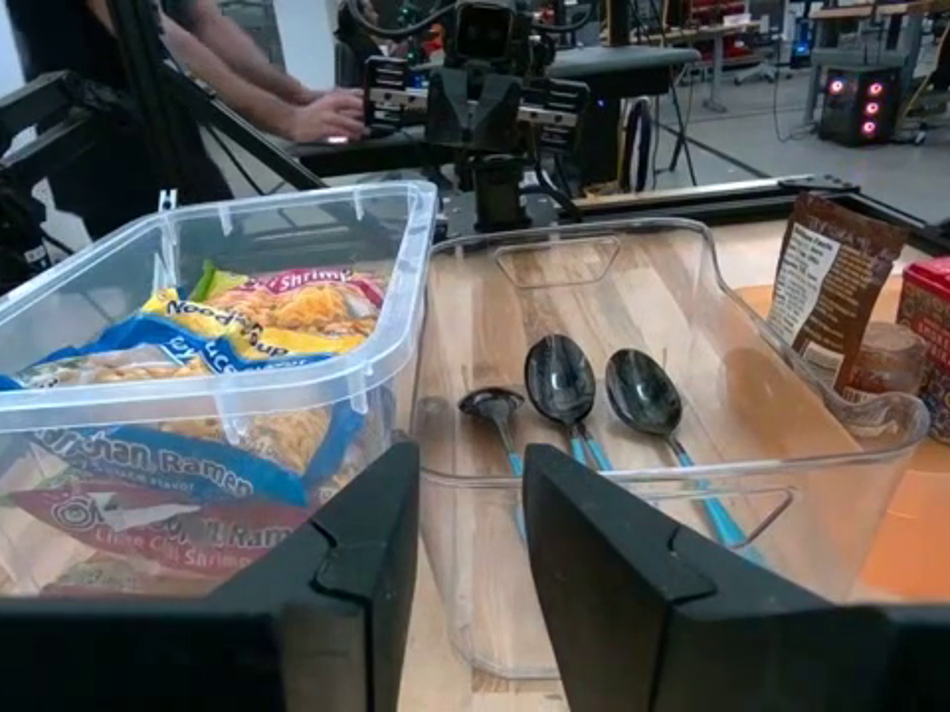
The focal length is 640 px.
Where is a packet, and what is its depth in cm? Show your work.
Location: (840, 248)
Endpoints: (797, 351), (854, 212)
Size in pixels = √((854 − 797)² + (351 − 212)²) = 150 px
Actual size ≈ 7.7 cm
Distance from the camera = focal length × actual size ÷ size in pixels = 640 × 7.7 ÷ 150 = 32.9 cm
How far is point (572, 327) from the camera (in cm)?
51.6
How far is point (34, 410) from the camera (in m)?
0.19
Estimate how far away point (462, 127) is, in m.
0.49
